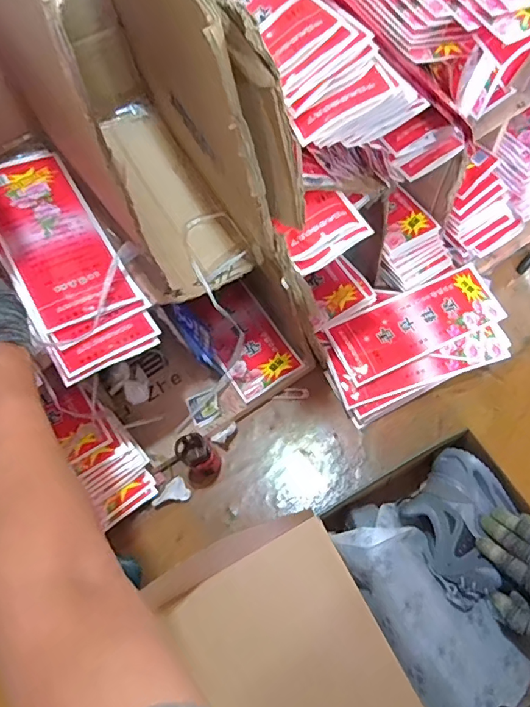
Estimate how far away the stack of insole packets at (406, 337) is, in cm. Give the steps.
Opposite edges: (331, 383), (500, 304)
True size ~ 33.1 cm
Size in pixels = sqrt((500 - 331)**2 + (383 - 304)**2) = 187 px
Focal length ~ 490 px
Depth = focal length * true size / size in pixels = 490 * 33.1 / 187 = 86.7 cm
